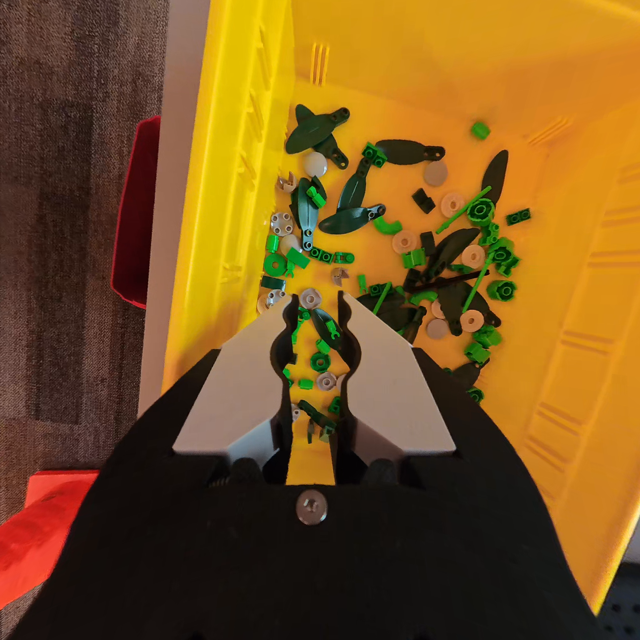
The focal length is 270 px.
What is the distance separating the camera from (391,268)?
197 mm

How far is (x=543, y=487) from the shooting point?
162 millimetres

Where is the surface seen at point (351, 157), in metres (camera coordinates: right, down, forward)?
(0.022, -0.110, 0.182)

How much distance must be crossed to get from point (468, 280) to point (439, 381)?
151mm

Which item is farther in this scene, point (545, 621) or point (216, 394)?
point (216, 394)

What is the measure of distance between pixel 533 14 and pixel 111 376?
116.5 centimetres

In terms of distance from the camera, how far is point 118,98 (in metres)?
0.77

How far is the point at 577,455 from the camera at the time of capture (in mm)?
148

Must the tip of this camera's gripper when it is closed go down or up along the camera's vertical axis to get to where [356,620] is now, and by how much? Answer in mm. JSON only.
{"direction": "down", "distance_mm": 57}

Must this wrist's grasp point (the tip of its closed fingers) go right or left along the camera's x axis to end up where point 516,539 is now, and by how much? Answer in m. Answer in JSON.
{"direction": "right", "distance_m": 0.036}

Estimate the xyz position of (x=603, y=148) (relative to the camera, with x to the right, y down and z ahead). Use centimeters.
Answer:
(16.5, -9.9, 15.6)

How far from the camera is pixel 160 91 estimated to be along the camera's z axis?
30.66 inches

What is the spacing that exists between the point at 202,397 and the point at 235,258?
7.7cm

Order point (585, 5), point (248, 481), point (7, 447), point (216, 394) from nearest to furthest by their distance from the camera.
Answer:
point (248, 481), point (216, 394), point (585, 5), point (7, 447)

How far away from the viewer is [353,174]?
18.0cm

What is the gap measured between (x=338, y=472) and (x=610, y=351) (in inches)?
6.94

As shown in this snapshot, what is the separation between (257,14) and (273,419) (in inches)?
5.72

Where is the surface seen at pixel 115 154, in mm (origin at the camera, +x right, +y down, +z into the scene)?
(-607, -492, 798)

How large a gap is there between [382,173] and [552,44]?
94 millimetres

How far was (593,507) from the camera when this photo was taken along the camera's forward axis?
13.9 centimetres

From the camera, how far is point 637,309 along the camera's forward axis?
133 millimetres

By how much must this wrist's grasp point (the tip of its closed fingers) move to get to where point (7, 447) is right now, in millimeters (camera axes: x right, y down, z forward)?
(-1064, 450, 763)

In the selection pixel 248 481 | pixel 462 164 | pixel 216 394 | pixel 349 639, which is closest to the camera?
pixel 349 639

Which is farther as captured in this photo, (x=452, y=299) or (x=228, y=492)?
(x=452, y=299)

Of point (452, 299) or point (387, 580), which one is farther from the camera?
point (452, 299)

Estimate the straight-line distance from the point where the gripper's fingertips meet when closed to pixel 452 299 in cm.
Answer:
11.0

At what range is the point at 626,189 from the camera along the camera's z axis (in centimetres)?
14.3
